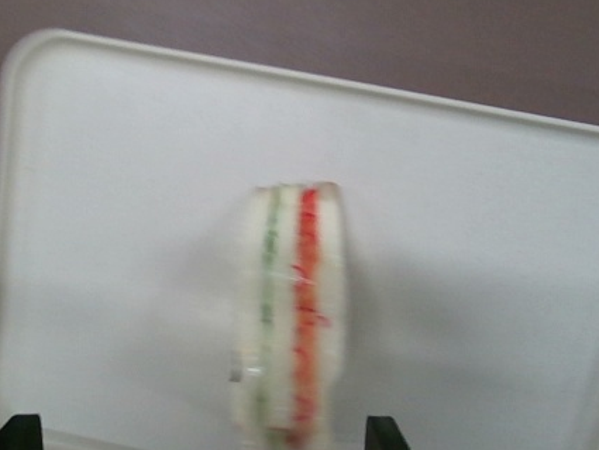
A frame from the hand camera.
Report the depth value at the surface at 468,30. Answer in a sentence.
It's 305 mm away.
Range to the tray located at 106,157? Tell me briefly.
Close to 315 mm.
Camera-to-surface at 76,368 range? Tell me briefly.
Roughly 334 mm from the viewpoint.
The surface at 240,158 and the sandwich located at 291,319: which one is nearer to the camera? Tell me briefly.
The sandwich located at 291,319, I think.
